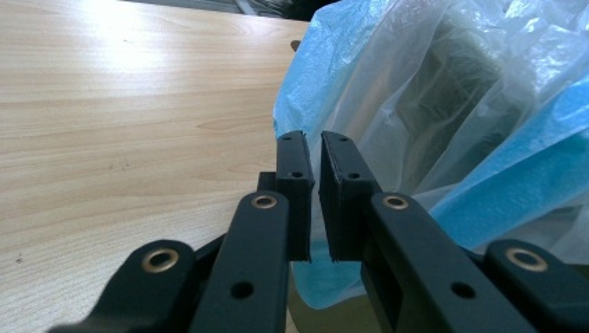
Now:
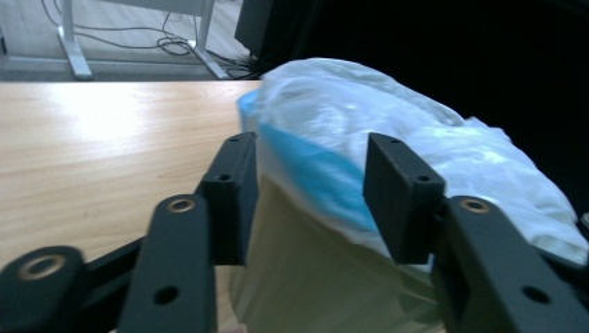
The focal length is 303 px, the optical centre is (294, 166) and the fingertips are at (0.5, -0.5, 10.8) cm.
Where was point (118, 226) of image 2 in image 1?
[150, 185]
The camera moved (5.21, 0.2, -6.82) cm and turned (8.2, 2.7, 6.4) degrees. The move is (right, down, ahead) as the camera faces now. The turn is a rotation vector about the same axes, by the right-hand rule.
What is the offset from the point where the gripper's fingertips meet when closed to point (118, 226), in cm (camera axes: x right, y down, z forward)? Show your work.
Match in image 1: (150, 185)
Lens distortion: small
With the camera's turn undone = (150, 185) rotated by (-8.2, -2.7, -6.4) degrees = (134, 248)
Shift in y = 248 - 226 = 22 px
Pixels from centre = 248 - 166 = 82 px
Depth = (focal length × move down - pixels from centre × move ahead) / shift = (303 × 0.2 - 82 × (-6.82)) / 22 = (60.6 - (-559.24)) / 22 = 619.84 / 22 = 28.2 cm
Right of the camera ≈ -16.5 cm
Down from the camera ≈ 5.7 cm
Offset = (right, down, depth) - fingertips = (-16.5, 5.7, 28.2) - (0.5, -0.5, 10.8) = (-17.0, 6.2, 17.4) cm
If I closed now, would that point be between the fingertips? no
